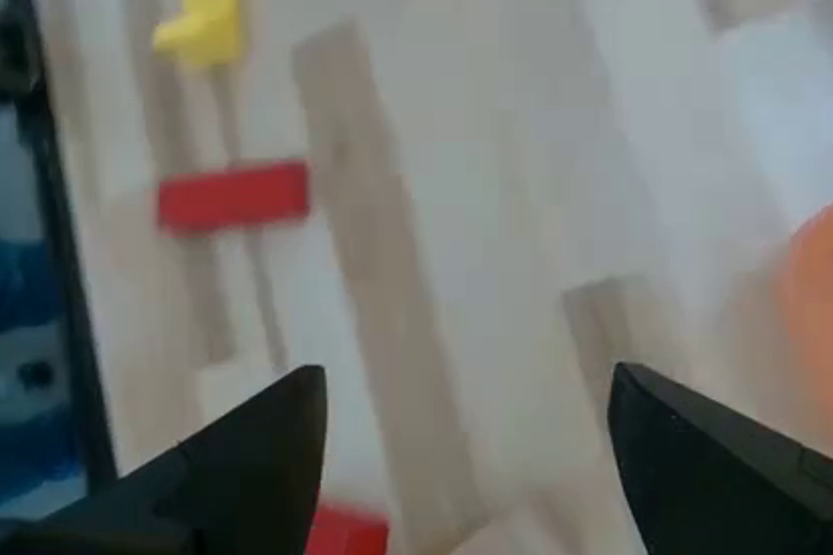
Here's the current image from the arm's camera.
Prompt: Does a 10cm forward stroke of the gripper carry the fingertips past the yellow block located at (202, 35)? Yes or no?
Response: no

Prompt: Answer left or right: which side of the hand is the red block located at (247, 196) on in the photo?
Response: left

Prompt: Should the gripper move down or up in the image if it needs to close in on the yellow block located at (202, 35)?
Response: up

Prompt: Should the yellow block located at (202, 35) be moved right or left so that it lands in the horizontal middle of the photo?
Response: right

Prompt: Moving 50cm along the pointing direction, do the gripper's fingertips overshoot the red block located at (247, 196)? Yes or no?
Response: yes

